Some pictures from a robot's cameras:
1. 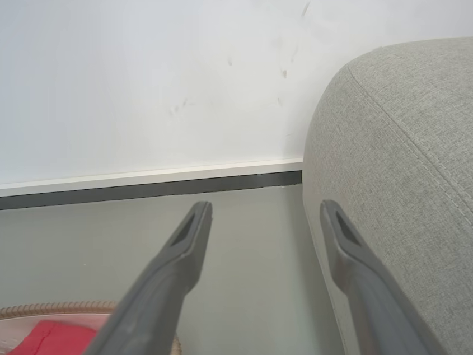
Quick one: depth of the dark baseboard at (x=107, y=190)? 61.9 cm.
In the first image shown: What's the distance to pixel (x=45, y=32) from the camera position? 43.7 cm.
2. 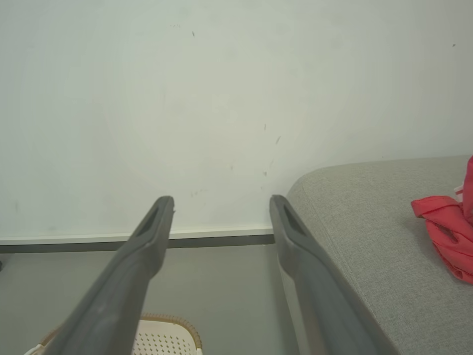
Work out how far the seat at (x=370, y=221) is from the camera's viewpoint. 32.4 cm.
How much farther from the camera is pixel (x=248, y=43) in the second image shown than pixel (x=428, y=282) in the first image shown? 38.3 cm.
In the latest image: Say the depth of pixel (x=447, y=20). 48.7 cm.
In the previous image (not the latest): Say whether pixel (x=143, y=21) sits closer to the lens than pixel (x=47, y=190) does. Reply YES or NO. YES.
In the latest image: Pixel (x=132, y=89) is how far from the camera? 55.4 cm.
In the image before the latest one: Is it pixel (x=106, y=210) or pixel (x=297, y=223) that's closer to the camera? Pixel (x=297, y=223).
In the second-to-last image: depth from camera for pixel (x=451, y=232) 12.9 cm.
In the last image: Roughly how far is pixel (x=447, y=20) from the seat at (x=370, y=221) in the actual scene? 47.6 cm.
